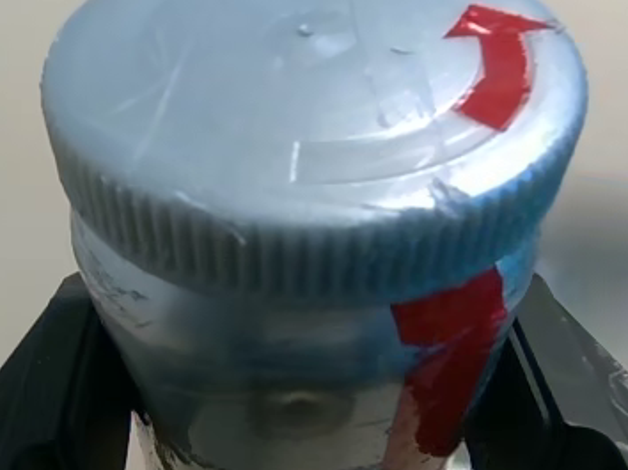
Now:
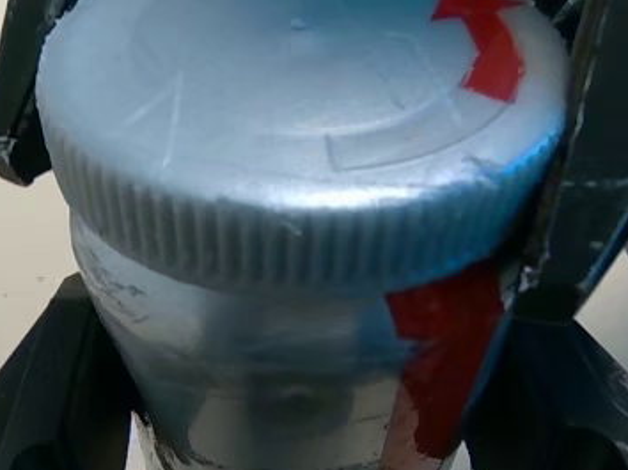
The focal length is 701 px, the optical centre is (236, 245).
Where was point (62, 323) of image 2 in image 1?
on the gripper
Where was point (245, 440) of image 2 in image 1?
on the gripper
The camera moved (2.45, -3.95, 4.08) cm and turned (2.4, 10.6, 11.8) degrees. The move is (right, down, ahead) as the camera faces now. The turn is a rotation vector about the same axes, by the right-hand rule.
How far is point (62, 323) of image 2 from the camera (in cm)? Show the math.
In image 1: it moves with the camera, so can't triangulate
Estimated depth ≈ 10.1 cm
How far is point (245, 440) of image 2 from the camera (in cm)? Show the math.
In image 1: it moves with the camera, so can't triangulate
Estimated depth ≈ 8.7 cm
